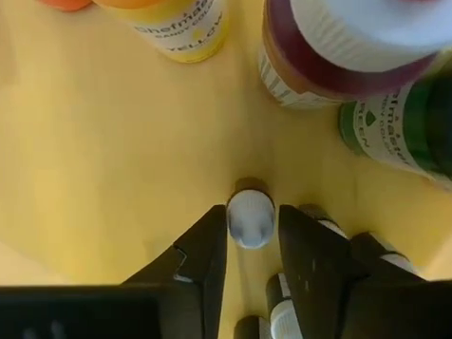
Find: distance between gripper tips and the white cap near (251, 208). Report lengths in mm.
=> 10mm
